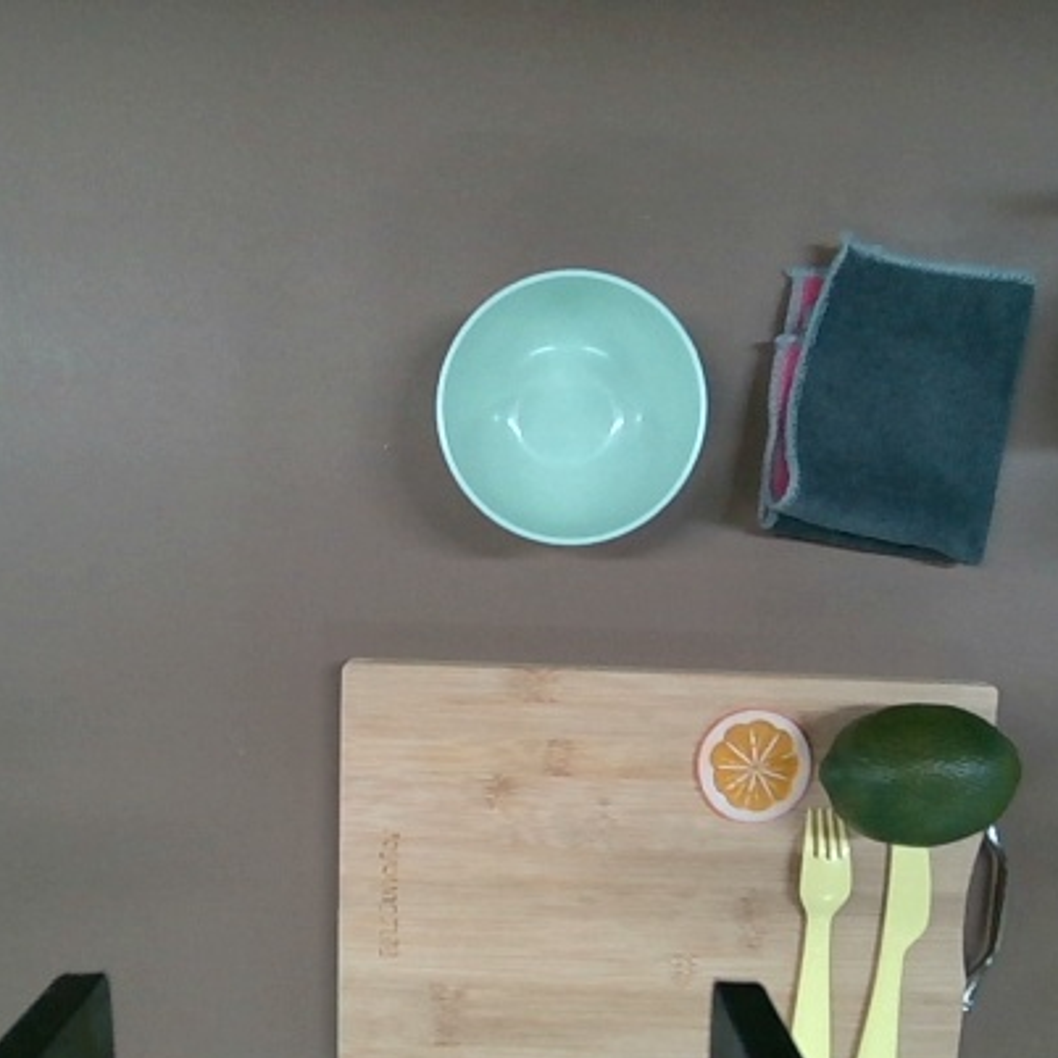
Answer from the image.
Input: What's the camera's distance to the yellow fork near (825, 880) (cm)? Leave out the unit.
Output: 51.4
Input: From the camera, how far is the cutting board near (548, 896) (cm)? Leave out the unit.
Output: 52.6
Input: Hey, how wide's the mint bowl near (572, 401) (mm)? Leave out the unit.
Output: 120
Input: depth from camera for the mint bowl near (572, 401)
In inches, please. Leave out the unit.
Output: 19.3
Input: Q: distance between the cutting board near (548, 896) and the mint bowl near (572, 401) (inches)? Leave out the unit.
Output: 9.8
